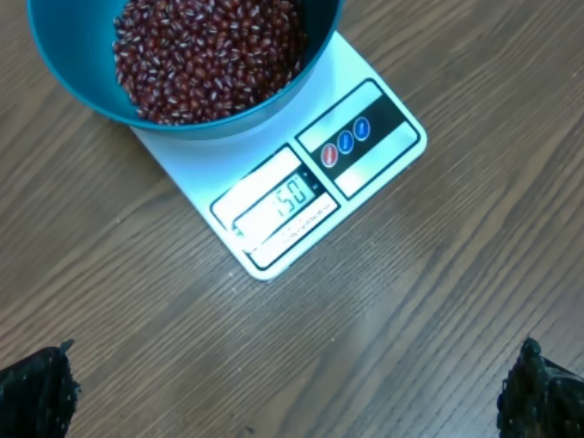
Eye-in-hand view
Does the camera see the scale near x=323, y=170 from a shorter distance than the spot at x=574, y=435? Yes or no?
No
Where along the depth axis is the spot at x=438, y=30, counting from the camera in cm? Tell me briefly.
The spot at x=438, y=30 is at a depth of 33.7 cm.
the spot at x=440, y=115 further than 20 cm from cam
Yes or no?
Yes
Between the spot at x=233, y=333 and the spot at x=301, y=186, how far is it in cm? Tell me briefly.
The distance of the spot at x=301, y=186 from the spot at x=233, y=333 is about 10.6 cm.
